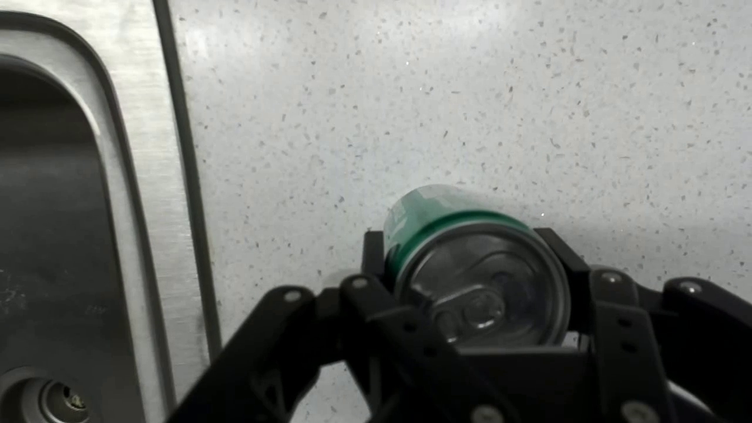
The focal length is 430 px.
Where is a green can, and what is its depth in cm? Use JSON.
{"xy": [473, 268], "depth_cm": 13.7}
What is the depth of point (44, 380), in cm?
37.2
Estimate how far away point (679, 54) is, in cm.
21.2
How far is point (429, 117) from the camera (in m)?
0.216
